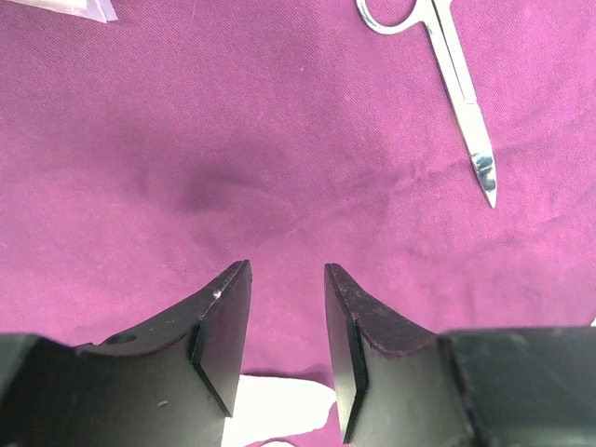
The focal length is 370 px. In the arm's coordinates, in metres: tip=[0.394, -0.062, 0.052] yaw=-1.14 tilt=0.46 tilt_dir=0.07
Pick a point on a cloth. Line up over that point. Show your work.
Cloth: pixel (184, 137)
Going straight down, the gripper lands at: (276, 232)
Offset right in the picture ≈ -0.036 m
Offset up in the picture ≈ 0.048 m
Picture right, in the arm's axes = (cos(yaw), sin(yaw)) = (cos(-1.14), sin(-1.14)) = (0.418, -0.909)
Picture up, in the arm's axes = (-sin(yaw), cos(yaw)) = (0.909, 0.418)
Move = offset right × picture right + offset up × picture up = -0.036 × (0.418, -0.909) + 0.048 × (0.909, 0.418) = (0.029, 0.053) m
Goal = tip + move = (0.394, -0.062) + (0.029, 0.053) = (0.423, -0.009) m
Distance to move = √(0.029² + 0.053²) = 0.060 m
Already lined up (within 0.02 m)? 0.060 ≥ 0.02, so no
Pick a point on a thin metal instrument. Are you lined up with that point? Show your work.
Thin metal instrument: pixel (433, 13)
Going straight down, the gripper lands at: (276, 232)
Offset right in the picture ≈ 0.064 m
Offset up in the picture ≈ 0.094 m
Picture right, in the arm's axes = (cos(yaw), sin(yaw)) = (cos(-1.14), sin(-1.14)) = (0.418, -0.909)
Picture up, in the arm's axes = (-sin(yaw), cos(yaw)) = (0.909, 0.418)
Move = offset right × picture right + offset up × picture up = 0.064 × (0.418, -0.909) + 0.094 × (0.909, 0.418) = (0.112, -0.019) m
Goal = tip + move = (0.394, -0.062) + (0.112, -0.019) = (0.506, -0.081) m
Distance to move = √(0.112² + (-0.019)²) = 0.114 m
Lined up (within 0.02 m)? 0.114 ≥ 0.02, so no
